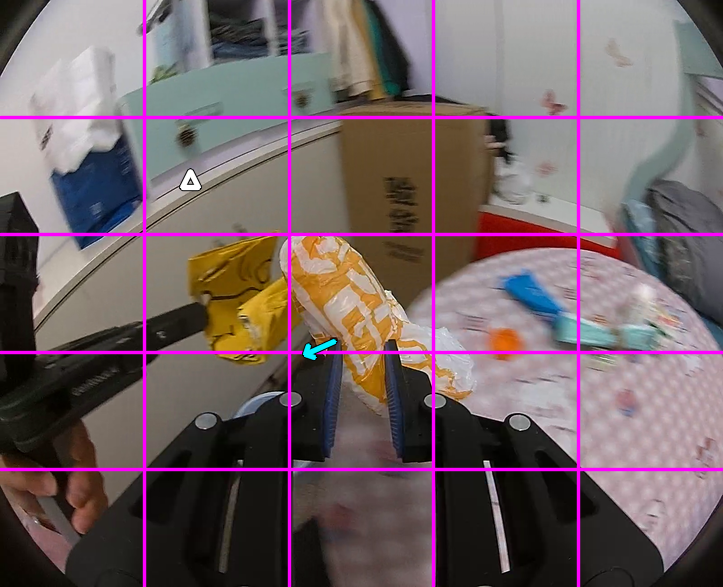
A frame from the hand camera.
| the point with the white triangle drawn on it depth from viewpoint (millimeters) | 595 |
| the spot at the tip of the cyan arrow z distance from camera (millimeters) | 1076 |
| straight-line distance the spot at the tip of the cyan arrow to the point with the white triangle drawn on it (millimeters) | 772 |
